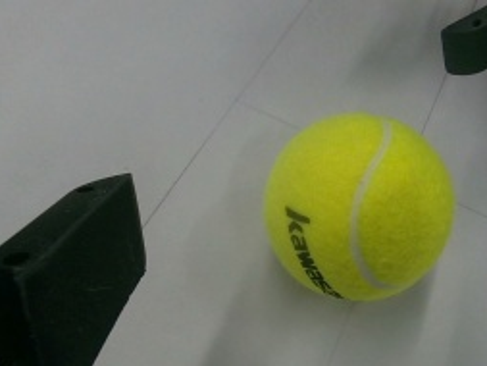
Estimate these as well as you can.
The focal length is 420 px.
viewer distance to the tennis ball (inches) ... 4.9
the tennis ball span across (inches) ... 2.5
